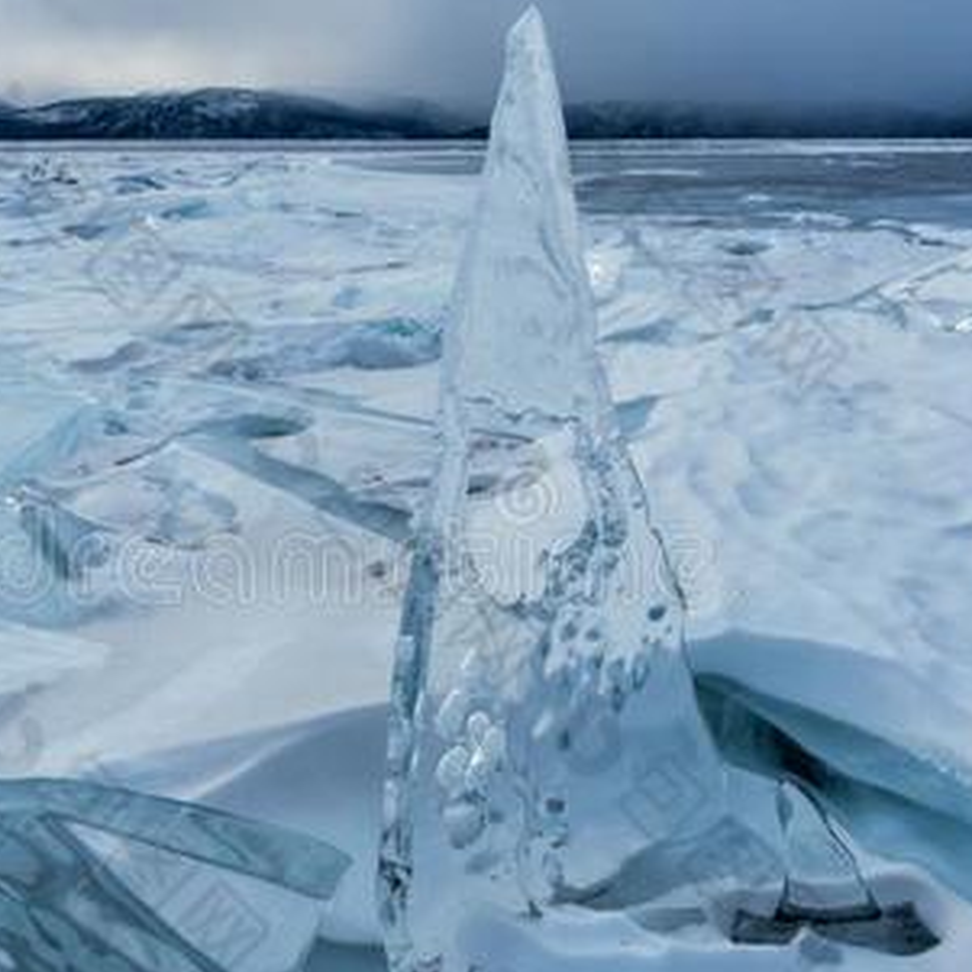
[request] So how far away from us is the triangular ice shard at (534,586) in this picture? Use a full sentence.
[reply] The camera sees the triangular ice shard at (534,586) at a depth of 5.1 ft.
